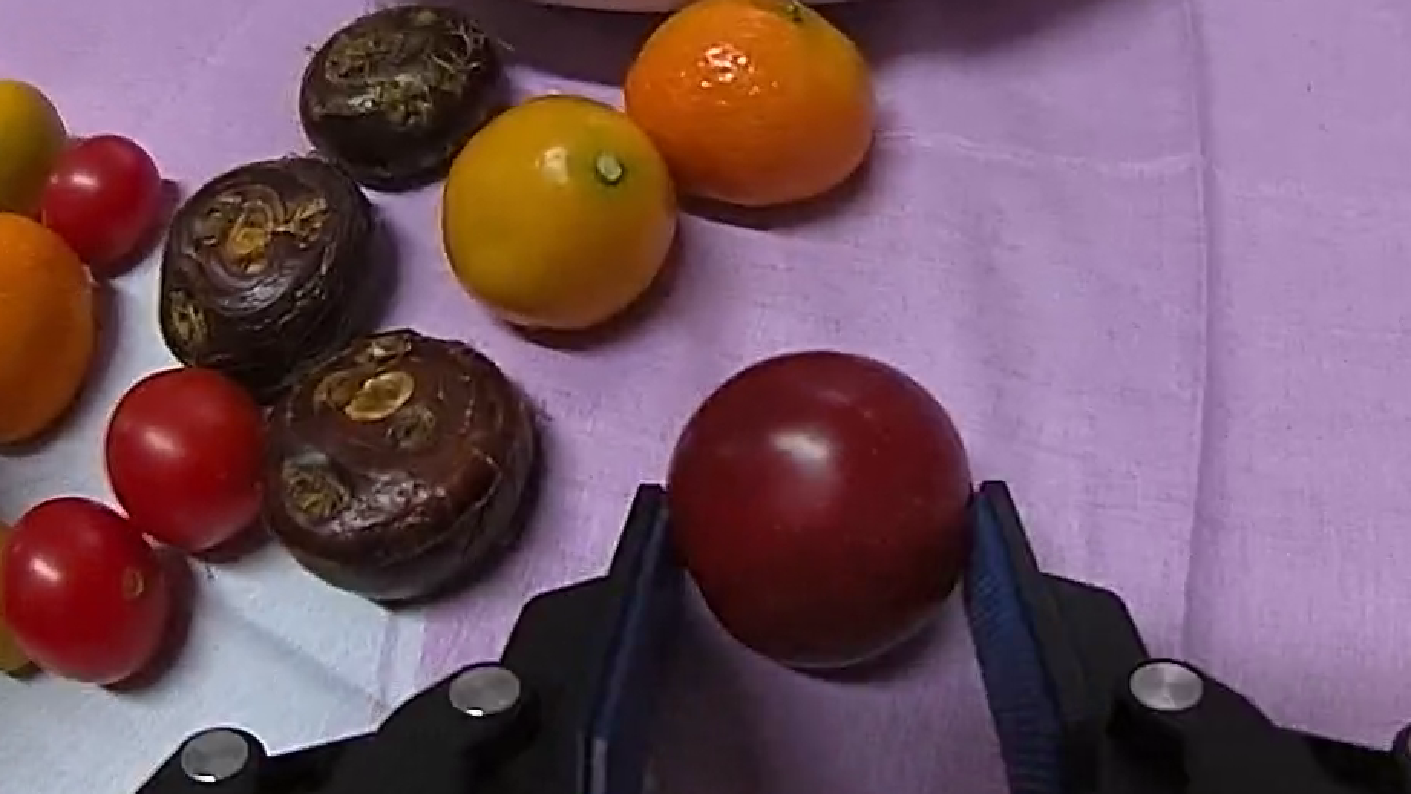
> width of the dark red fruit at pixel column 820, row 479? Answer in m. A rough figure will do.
~0.03 m
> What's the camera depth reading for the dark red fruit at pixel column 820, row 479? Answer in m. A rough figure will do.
~0.10 m
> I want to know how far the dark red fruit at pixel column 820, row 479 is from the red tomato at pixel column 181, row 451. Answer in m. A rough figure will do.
~0.10 m
